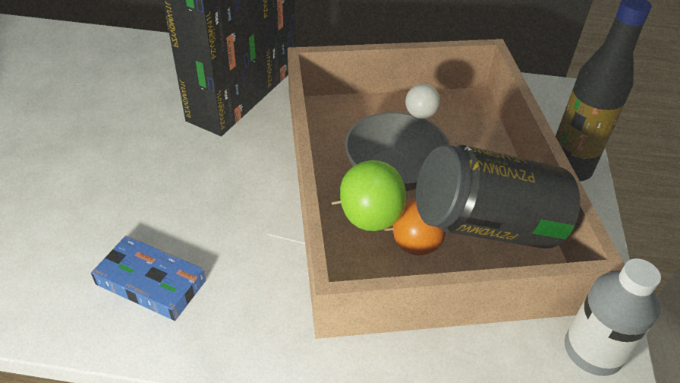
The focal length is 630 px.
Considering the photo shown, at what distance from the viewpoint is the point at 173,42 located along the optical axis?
758 millimetres

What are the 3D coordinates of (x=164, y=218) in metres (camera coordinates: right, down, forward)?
(-0.204, 0.031, 0.730)

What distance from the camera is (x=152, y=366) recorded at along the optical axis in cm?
60.0

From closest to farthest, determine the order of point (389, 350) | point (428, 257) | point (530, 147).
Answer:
point (389, 350)
point (428, 257)
point (530, 147)

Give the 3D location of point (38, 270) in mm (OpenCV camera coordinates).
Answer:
(-323, 84, 674)

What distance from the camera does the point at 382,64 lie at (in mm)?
868

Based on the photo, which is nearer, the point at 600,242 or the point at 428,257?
the point at 600,242

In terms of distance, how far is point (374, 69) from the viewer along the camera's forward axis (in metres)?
0.872

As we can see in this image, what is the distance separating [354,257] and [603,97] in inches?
13.02

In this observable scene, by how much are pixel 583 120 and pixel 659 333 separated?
0.745m

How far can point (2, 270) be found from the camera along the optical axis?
26.46 inches

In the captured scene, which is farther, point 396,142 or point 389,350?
point 396,142

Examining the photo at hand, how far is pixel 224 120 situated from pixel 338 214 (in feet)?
0.688

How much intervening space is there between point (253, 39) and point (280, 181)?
18.9 centimetres

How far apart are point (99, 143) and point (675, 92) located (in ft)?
6.187

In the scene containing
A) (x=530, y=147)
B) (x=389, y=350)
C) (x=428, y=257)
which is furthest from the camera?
(x=530, y=147)

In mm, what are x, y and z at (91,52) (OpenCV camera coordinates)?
(-377, -210, 955)

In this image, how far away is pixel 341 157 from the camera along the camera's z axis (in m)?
0.804

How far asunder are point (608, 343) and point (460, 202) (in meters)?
0.184

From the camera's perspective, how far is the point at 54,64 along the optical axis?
93.0 centimetres

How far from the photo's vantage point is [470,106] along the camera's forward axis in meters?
0.886

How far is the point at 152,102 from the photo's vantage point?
34.54 inches

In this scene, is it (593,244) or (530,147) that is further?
(530,147)
